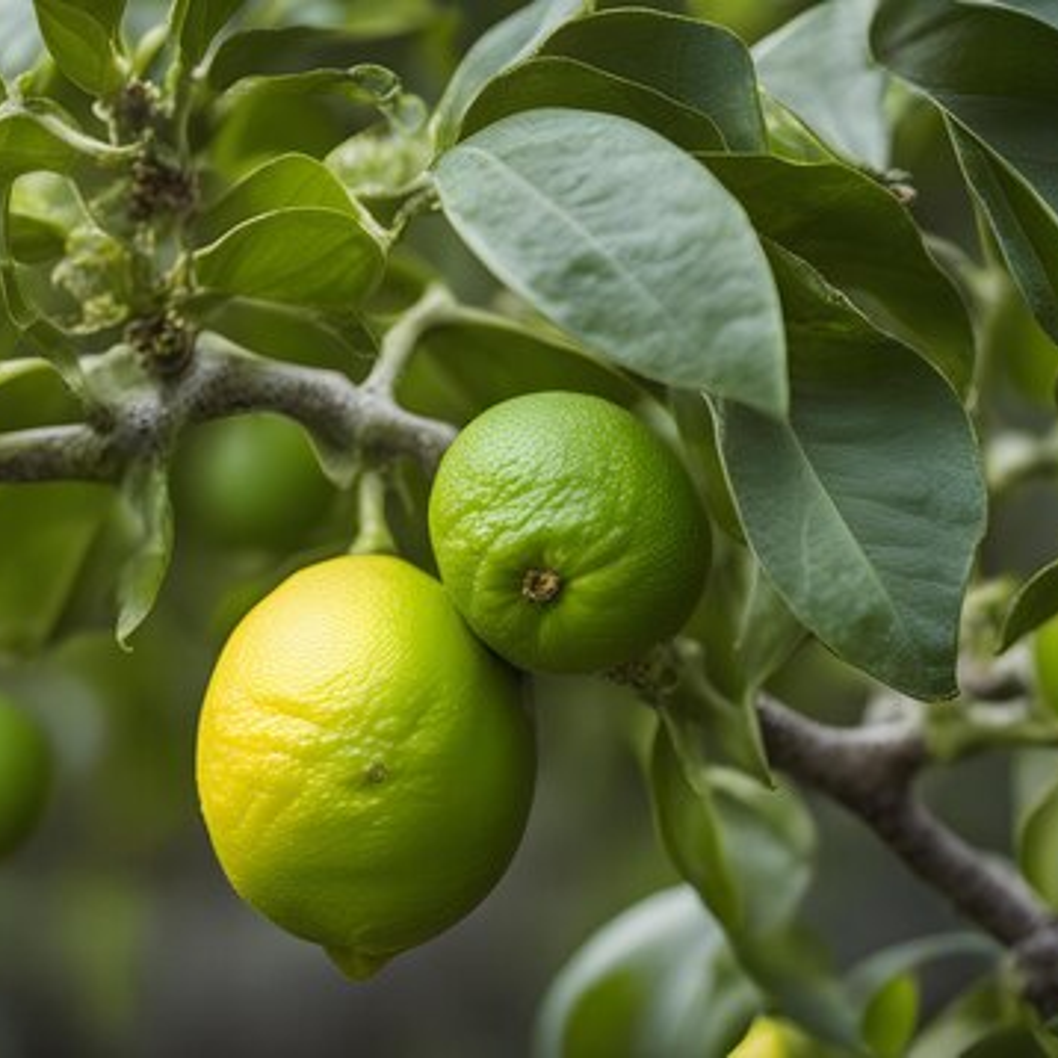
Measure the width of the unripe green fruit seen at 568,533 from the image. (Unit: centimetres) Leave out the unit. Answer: 5.0
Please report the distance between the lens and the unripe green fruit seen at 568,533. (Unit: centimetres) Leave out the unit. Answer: 55.8
